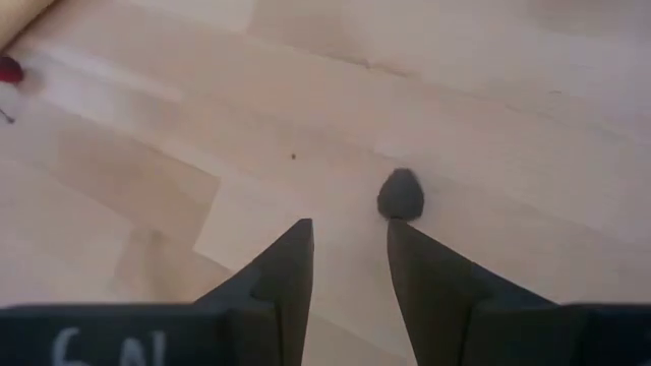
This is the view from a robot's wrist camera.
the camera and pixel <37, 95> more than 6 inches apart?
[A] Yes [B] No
A
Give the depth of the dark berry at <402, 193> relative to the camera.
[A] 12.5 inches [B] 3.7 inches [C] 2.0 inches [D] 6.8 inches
D
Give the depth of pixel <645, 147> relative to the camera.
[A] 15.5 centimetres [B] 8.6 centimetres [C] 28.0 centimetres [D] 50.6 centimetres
A
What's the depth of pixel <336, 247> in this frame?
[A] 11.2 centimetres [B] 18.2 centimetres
B
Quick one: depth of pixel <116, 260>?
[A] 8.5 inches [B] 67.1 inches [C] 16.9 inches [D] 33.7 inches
A
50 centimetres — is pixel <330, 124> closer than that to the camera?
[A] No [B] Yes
B
